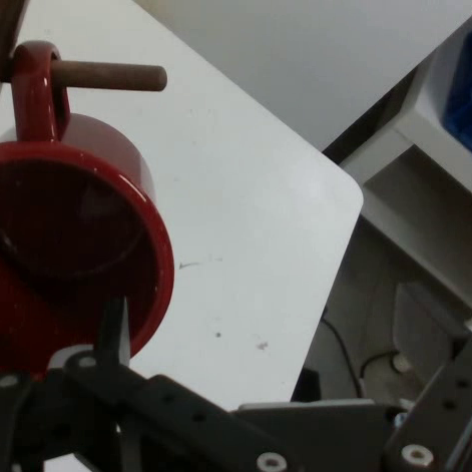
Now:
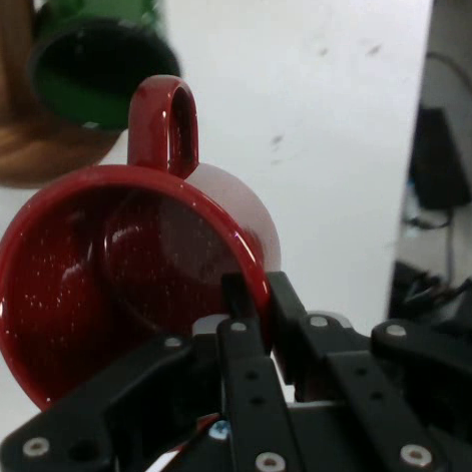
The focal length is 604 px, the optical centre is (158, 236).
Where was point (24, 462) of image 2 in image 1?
on the gripper
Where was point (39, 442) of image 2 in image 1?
on the gripper
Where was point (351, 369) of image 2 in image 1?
on the gripper
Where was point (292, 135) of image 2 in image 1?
hidden
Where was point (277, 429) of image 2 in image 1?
on the gripper
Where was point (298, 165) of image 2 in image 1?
hidden
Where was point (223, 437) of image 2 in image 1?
on the gripper
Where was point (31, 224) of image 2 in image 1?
moved
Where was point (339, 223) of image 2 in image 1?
out of view
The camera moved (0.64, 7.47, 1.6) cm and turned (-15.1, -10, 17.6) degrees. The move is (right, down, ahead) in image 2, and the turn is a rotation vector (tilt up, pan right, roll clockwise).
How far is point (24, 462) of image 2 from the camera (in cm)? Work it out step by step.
Same point in image 1: it moves with the camera, so can't triangulate
Estimated depth ≈ 10.3 cm
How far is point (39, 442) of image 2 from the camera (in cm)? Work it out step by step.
Same point in image 1: it moves with the camera, so can't triangulate
Estimated depth ≈ 10.9 cm
